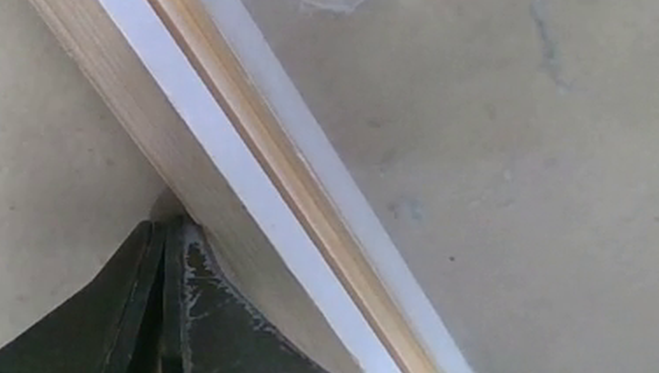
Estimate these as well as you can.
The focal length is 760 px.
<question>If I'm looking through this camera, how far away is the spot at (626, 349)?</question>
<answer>About 19.5 centimeters</answer>
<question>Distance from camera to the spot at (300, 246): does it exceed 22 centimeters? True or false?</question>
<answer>False</answer>
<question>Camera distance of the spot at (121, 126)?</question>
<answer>About 13.6 centimeters</answer>
